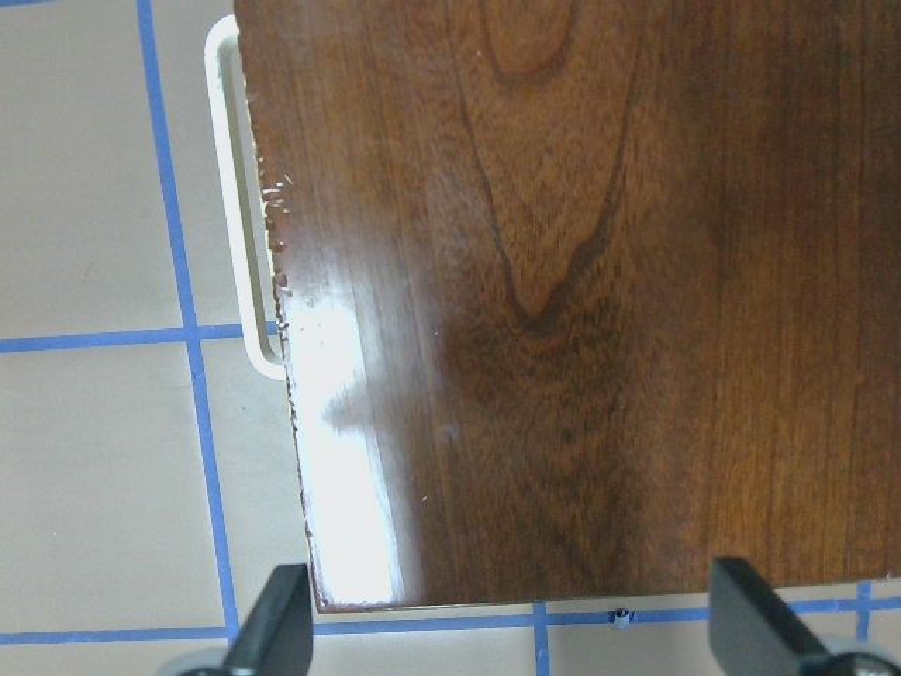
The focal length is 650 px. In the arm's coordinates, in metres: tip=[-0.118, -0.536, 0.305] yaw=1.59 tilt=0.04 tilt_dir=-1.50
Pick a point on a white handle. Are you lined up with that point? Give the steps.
White handle: at (220, 48)
Where the gripper would land: (499, 458)
Gap right in the image: about -0.120 m
Gap up in the image: about 0.173 m
Image right, in the arm's axes = (cos(yaw), sin(yaw)) = (cos(1.59), sin(1.59)) = (-0.019, 1.000)
Image up, in the arm's axes = (-sin(yaw), cos(yaw)) = (-1.000, -0.019)
Move = gap right * image right + gap up * image up = -0.120 * (-0.019, 1.000) + 0.173 * (-1.000, -0.019) = (-0.171, -0.123) m
New position = tip + move = (-0.118, -0.536) + (-0.171, -0.123) = (-0.289, -0.659) m
Length of the move = sqrt((-0.171)^2 + (-0.123)^2) = 0.211 m
Lined up (within 0.02 m)? 0.211 >= 0.02, so no
